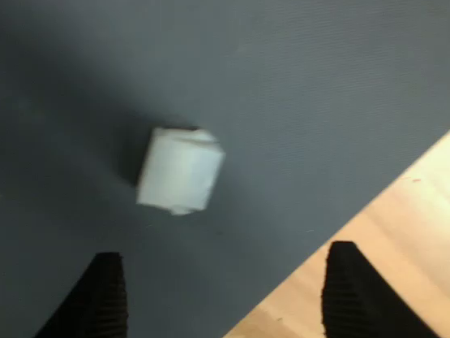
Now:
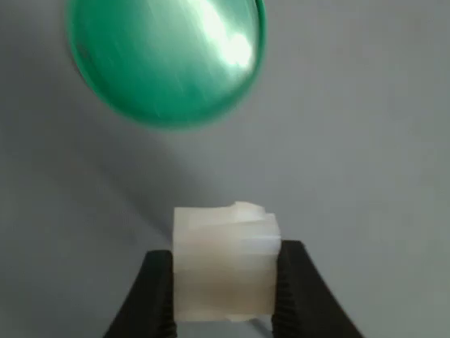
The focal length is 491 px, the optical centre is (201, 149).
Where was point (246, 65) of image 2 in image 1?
out of view
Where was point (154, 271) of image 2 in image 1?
on the gripper
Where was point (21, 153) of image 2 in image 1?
out of view
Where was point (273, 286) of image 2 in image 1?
on the gripper
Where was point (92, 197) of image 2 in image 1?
out of view
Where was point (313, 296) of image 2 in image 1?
on the gripper
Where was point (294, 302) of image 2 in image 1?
on the gripper
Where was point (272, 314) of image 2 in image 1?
on the gripper
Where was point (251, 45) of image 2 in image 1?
out of view
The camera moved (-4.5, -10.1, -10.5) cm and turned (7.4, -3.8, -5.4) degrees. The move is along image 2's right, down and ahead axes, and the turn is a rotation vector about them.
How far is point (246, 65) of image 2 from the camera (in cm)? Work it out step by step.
In image 1: out of view, so can't triangulate
Estimated depth ~ 22.9 cm
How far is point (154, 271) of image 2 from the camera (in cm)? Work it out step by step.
In image 1: it moves with the camera, so can't triangulate
Estimated depth ~ 10.0 cm
